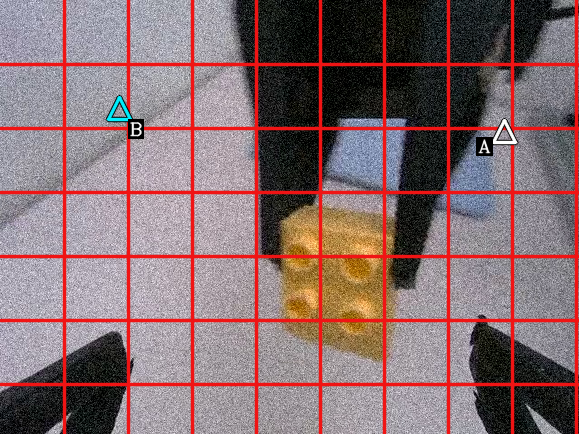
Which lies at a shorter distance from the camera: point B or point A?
point B
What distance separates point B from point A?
around 722 mm
